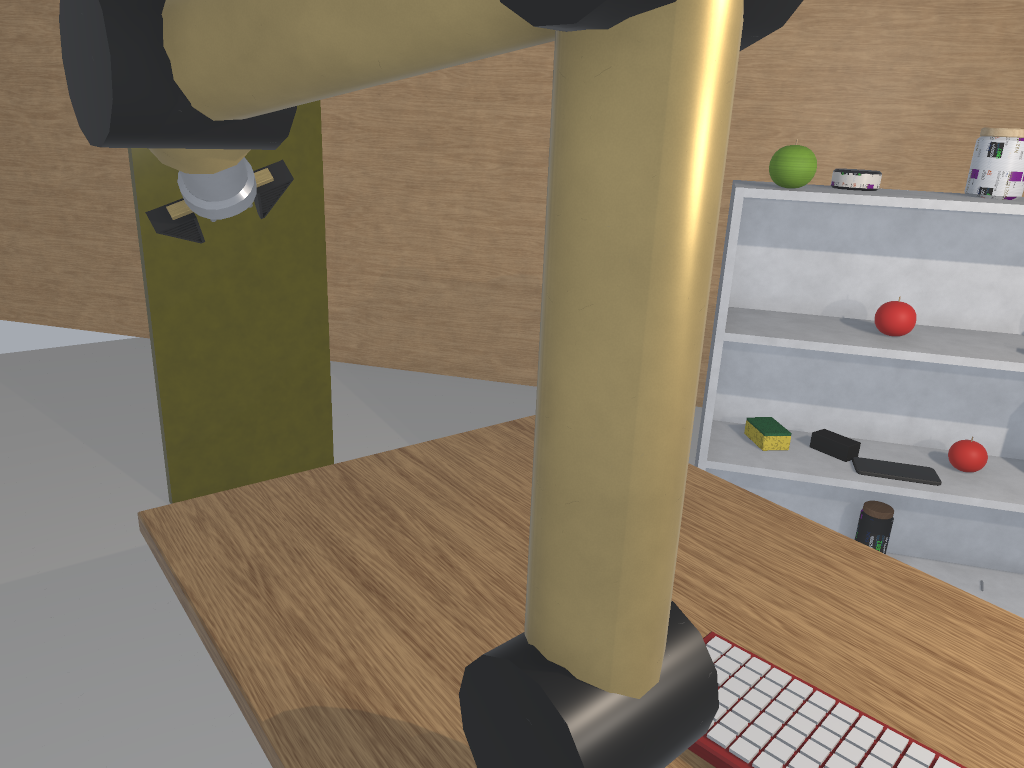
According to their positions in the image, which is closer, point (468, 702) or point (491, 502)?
point (468, 702)

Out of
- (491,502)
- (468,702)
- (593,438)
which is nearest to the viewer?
(593,438)

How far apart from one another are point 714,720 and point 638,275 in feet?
1.372

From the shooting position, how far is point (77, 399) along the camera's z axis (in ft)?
10.213

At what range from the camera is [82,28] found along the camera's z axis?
46.7cm

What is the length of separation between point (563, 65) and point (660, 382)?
0.151m

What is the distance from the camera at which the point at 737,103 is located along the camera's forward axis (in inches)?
115.76

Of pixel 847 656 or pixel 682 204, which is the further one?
pixel 847 656

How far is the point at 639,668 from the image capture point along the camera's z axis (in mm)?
415

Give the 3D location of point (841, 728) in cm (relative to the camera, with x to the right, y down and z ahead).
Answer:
(25.8, 27.0, 59.0)

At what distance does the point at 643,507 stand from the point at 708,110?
190 millimetres

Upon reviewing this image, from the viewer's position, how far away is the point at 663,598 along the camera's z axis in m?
0.412

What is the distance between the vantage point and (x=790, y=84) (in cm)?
287.5

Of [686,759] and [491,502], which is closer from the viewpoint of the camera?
[686,759]

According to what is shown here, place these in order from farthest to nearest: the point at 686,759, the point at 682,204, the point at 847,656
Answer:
the point at 847,656
the point at 686,759
the point at 682,204

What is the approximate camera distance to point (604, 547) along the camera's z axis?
38.6cm

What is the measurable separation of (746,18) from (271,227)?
2092 millimetres

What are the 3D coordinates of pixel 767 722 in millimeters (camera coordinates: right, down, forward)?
(201, 267, 592)

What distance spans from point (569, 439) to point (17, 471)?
2.696 metres

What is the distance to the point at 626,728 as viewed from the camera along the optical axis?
41.0 cm

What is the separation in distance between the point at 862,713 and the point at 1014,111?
2.897 m

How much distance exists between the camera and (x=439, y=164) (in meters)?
3.308

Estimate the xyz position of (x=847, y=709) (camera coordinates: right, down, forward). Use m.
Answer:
(0.272, 0.264, 0.610)
